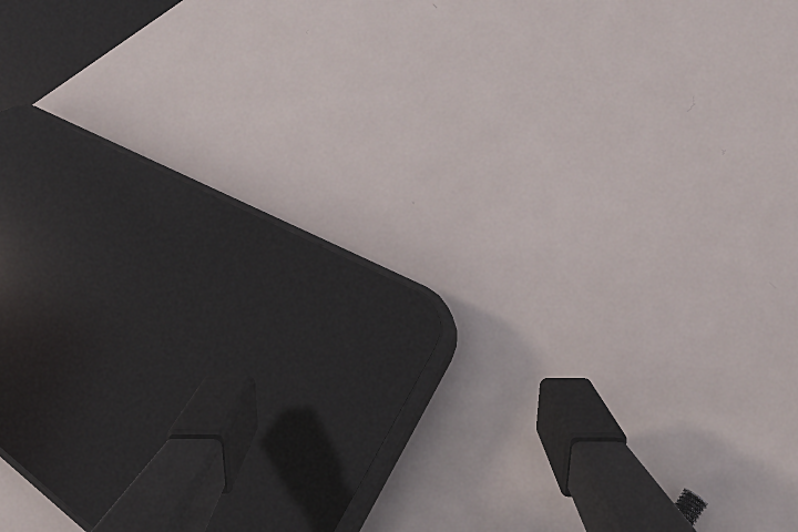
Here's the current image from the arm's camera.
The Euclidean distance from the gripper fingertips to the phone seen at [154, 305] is 2.3 inches.
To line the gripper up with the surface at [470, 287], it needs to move 0.6 inches right.
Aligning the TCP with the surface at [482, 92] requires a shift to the right.
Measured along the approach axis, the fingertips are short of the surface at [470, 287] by 0.9 inches.
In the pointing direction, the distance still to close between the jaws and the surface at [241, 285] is 1.0 inches.
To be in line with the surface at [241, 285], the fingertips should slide 1.2 inches left.
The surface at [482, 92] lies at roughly 5.3 inches from the camera.
